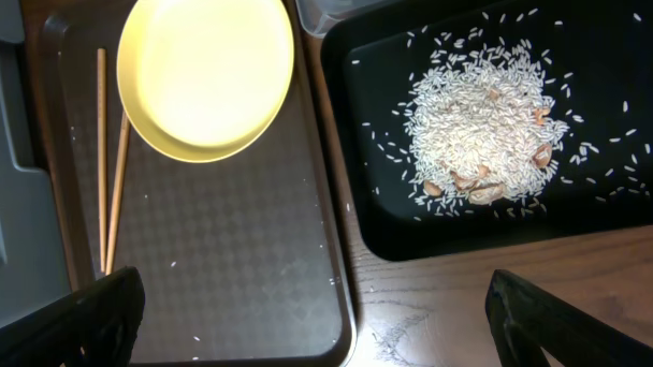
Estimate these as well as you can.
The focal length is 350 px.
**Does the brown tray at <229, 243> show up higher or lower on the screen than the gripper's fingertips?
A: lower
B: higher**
B

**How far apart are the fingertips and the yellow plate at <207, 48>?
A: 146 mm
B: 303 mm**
B

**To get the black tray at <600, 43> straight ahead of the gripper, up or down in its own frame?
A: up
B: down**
A

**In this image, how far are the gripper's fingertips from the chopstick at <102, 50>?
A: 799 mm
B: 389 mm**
B

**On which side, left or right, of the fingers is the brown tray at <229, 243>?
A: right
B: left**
B

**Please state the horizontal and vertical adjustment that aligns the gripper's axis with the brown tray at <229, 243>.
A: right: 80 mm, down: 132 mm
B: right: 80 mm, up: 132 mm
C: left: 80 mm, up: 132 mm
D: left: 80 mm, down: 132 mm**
D

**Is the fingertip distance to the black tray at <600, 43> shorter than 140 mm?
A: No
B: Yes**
A

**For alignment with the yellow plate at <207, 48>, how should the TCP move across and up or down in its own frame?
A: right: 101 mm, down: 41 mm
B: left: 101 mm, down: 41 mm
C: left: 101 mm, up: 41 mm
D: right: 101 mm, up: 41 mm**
C

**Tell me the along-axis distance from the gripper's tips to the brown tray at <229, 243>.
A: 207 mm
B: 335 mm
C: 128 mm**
A

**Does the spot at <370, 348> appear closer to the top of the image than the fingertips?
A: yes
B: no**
B

